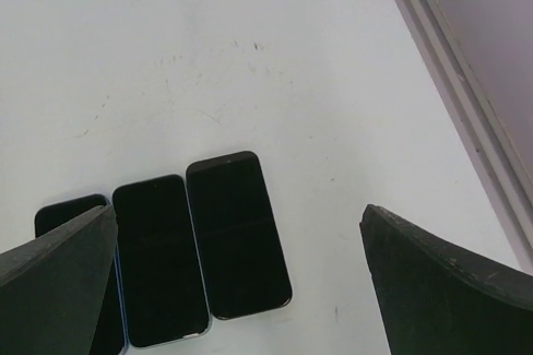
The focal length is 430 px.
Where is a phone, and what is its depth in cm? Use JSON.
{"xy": [164, 288], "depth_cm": 36.2}
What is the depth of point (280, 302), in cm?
35.3
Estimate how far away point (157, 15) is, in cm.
49.9
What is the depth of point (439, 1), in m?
0.522
